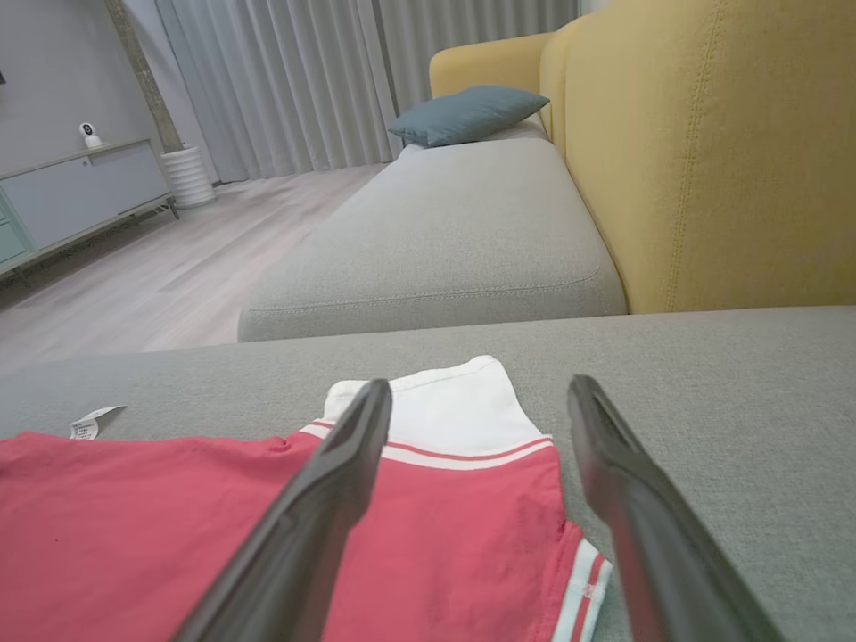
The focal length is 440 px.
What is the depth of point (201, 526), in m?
0.239
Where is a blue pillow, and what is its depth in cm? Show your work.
Position in the image: (456, 119)
Endpoints: (400, 137), (535, 94)
Size in the image = √((535 - 400)² + (137 - 94)²) = 142 px
Real size ≈ 52.4 cm
Distance from the camera = focal length · real size / size in the image = 440 · 52.4 / 142 = 162.4 cm
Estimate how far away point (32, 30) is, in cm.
219.7
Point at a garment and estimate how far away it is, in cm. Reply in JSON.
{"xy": [78, 538], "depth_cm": 24.4}
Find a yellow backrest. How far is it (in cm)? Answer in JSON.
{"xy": [777, 121], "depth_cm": 38.4}
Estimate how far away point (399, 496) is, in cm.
23.6
